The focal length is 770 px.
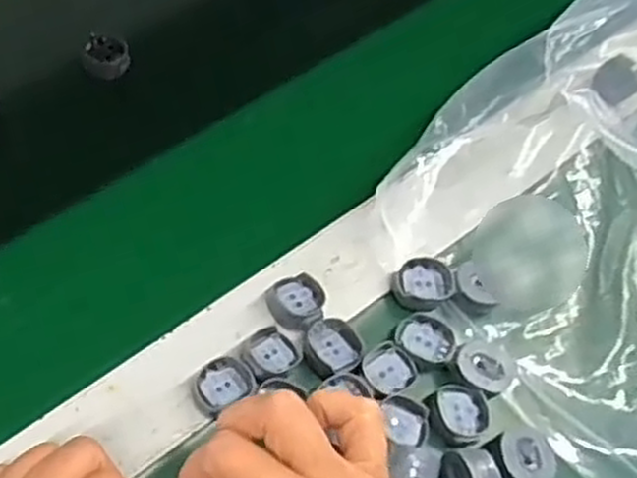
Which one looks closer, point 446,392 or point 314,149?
point 446,392

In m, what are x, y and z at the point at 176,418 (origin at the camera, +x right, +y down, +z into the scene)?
(-0.068, 0.086, 0.364)

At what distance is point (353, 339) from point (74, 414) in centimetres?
14.4

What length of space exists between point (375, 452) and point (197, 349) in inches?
4.45

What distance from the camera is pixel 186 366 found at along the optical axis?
1.239 feet

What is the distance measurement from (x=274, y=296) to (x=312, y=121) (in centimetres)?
17.1

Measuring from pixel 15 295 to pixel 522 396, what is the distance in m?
0.27

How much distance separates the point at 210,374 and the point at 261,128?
7.81 inches

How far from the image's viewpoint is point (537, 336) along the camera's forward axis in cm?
44.6

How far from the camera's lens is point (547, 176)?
497 millimetres

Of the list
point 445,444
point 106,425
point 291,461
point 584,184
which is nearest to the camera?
point 291,461

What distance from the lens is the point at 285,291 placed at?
409 mm

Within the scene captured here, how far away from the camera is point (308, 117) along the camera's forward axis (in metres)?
0.53

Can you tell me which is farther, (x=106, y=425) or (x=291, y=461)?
(x=106, y=425)

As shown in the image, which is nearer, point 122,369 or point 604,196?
point 122,369

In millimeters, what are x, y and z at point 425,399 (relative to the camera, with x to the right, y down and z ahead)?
(49, 80, 403)

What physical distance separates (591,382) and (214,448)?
223mm

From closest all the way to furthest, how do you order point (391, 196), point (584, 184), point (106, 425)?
point (106, 425) → point (391, 196) → point (584, 184)

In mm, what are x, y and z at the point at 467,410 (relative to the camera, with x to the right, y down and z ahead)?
(69, 85, 406)

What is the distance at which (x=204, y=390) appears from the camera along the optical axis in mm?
368

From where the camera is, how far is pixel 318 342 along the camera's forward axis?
1.313ft

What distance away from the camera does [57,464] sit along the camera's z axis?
296mm

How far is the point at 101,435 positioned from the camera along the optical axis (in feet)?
1.15
